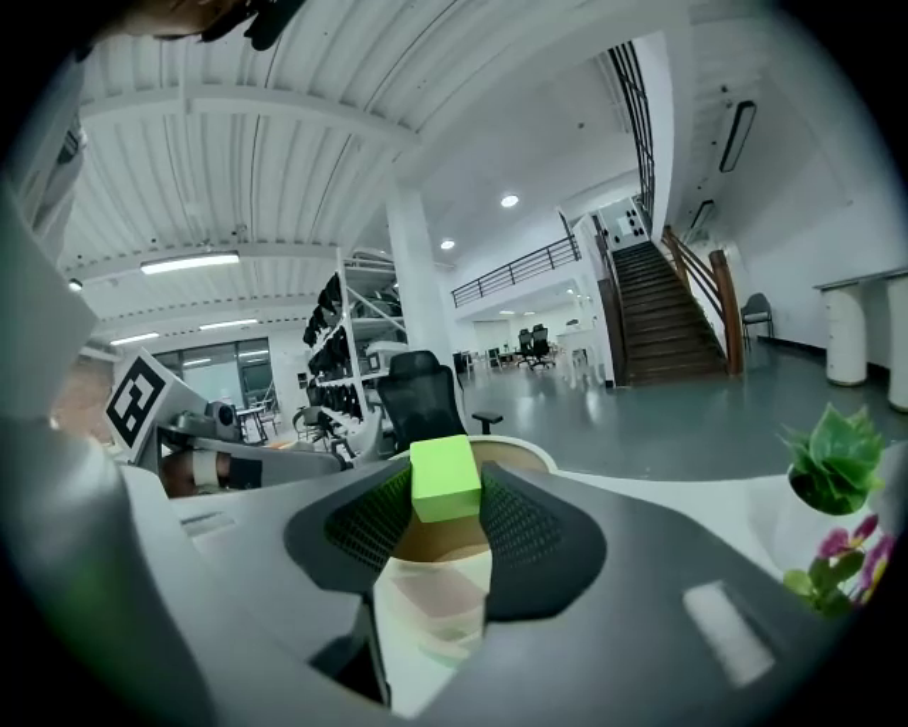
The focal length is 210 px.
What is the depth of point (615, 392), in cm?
204.2
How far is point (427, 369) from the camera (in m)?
1.408
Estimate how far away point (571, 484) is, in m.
0.069
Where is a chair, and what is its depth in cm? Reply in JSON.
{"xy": [422, 395], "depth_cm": 137.4}
